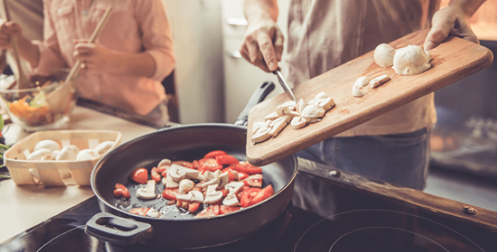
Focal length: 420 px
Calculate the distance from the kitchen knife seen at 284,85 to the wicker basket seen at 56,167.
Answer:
Roughly 39.1 cm
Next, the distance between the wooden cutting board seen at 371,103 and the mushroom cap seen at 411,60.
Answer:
Roughly 8.0 cm
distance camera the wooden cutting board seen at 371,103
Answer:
Roughly 55.2 cm
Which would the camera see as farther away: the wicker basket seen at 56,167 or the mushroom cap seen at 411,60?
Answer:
The wicker basket
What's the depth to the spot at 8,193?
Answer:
Roughly 68.0 cm
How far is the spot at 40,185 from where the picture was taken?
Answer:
Roughly 70.2 cm
